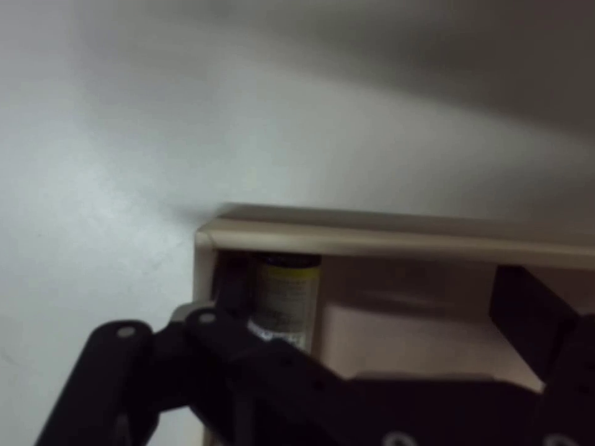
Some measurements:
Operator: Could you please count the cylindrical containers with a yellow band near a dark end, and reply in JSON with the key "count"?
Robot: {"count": 1}
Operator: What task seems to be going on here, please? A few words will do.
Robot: Picking or placing a small container in a box
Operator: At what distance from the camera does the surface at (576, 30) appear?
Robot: 163 millimetres
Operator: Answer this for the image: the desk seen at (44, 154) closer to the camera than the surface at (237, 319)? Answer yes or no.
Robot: no
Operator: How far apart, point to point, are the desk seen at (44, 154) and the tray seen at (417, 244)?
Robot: 142 millimetres
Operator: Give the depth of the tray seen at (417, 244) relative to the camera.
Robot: 161 millimetres
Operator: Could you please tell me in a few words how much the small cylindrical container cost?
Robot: Can't tell from the photo
